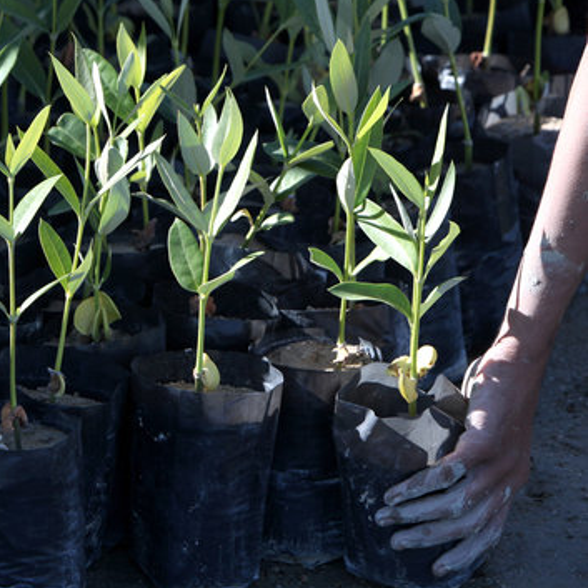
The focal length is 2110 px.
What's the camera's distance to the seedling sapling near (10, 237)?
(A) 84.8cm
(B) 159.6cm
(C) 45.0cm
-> B
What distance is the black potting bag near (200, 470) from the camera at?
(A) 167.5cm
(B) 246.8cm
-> A
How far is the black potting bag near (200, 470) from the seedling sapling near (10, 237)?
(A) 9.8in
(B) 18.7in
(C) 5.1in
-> A
